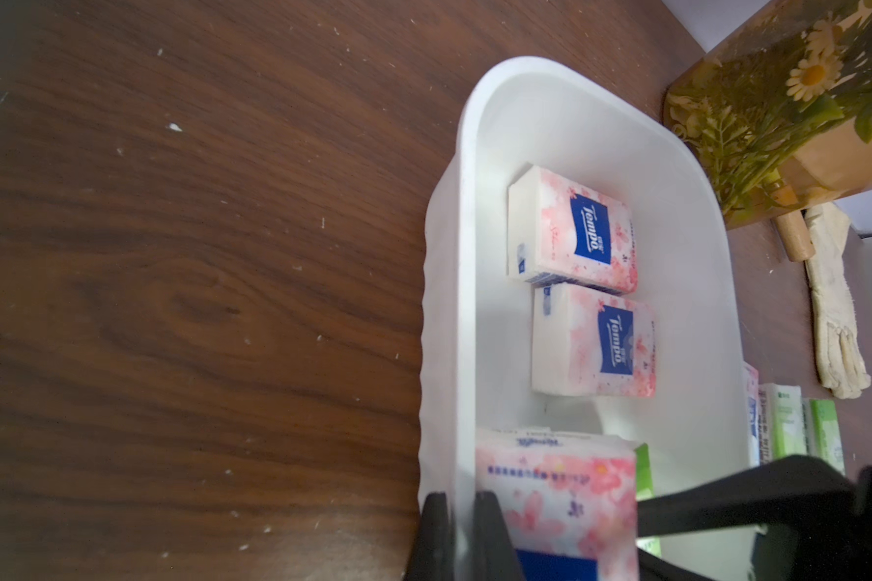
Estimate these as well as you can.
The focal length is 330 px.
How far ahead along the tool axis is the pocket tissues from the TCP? 8.1 centimetres.
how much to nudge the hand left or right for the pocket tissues Right by 6.2 centimetres.
